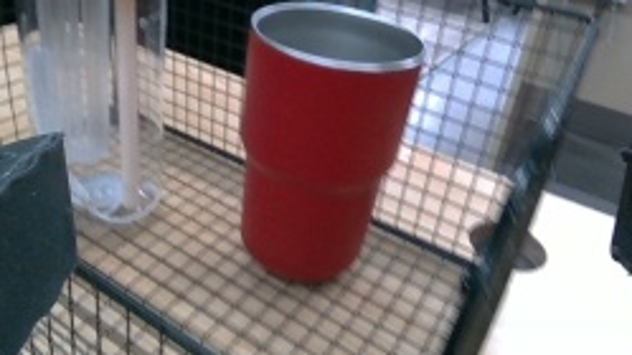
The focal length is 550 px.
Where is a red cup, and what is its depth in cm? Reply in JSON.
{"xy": [331, 140], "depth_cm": 24.5}
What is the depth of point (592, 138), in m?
1.952
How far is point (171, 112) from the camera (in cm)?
46.9
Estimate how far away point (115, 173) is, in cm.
29.8
